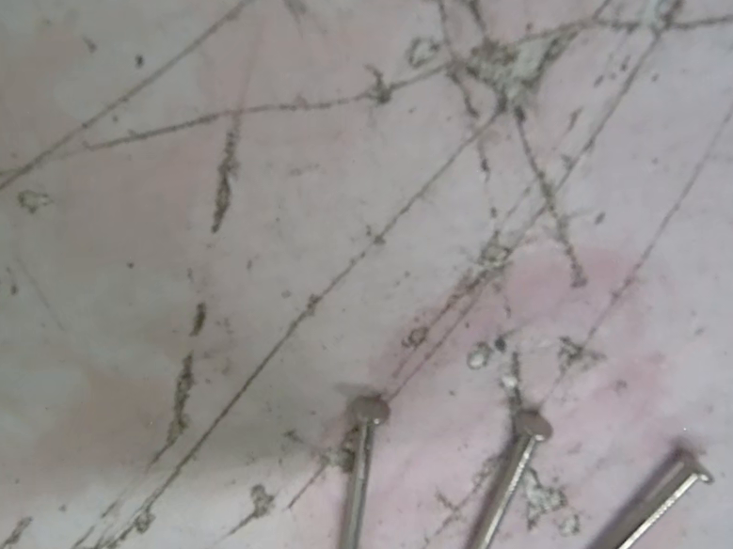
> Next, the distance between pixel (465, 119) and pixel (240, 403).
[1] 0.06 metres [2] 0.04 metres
[1]
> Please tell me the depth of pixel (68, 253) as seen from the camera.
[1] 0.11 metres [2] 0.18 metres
[1]
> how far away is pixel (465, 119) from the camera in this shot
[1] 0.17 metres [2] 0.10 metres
[2]
